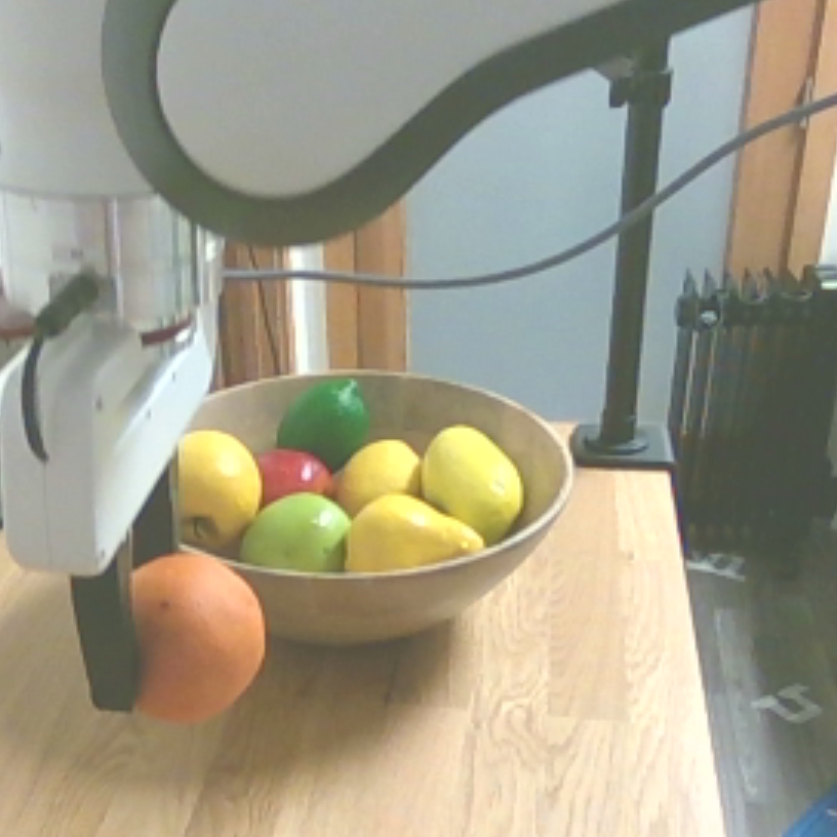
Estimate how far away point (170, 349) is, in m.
0.522
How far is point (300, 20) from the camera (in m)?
0.307
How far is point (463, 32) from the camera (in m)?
0.312
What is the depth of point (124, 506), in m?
0.460
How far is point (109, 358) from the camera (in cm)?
42.8
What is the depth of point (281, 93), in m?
0.314
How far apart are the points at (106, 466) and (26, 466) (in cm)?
3.0
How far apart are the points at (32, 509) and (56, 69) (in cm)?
14.9
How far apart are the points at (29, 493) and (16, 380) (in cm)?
4.0
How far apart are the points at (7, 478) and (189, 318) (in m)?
0.109
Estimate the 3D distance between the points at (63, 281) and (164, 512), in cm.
14.8
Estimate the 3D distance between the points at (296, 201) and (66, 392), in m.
0.117
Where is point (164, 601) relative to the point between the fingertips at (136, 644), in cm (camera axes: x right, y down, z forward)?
1.1, -1.9, 2.0
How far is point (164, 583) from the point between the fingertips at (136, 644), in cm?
3.4
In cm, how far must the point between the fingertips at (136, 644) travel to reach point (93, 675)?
3.8
